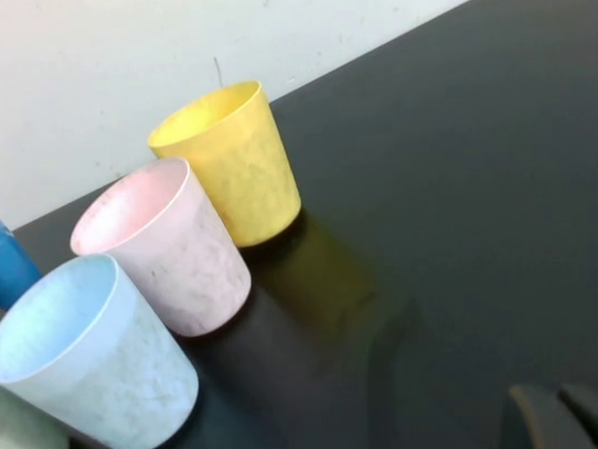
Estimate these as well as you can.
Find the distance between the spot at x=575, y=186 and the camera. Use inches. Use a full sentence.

The distance between the camera and the spot at x=575, y=186 comes out to 11.9 inches.

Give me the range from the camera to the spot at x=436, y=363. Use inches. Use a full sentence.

From the viewpoint of this photo, the spot at x=436, y=363 is 10.5 inches away.

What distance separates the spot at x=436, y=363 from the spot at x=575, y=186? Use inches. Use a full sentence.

Measured in 3D, the distance from the spot at x=436, y=363 to the spot at x=575, y=186 is 4.1 inches.

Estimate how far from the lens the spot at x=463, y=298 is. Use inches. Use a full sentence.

The spot at x=463, y=298 is at a depth of 11.2 inches.

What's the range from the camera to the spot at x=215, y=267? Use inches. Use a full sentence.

The distance between the lens and the spot at x=215, y=267 is 13.4 inches.

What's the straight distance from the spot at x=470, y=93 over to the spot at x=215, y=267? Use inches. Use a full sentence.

The spot at x=470, y=93 and the spot at x=215, y=267 are 7.3 inches apart.

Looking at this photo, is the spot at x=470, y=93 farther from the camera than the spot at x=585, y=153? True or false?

True

